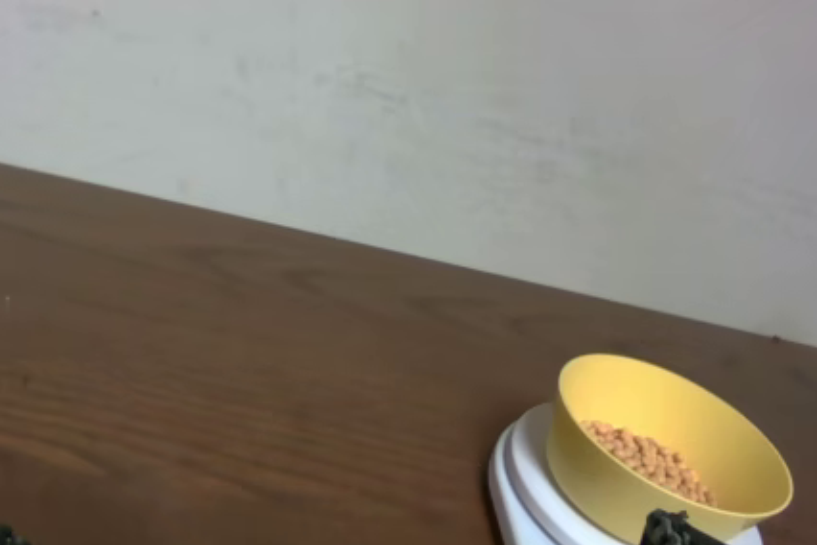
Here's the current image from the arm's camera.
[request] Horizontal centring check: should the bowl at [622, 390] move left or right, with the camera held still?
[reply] left
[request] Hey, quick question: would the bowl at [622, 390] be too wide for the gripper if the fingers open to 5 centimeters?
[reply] yes
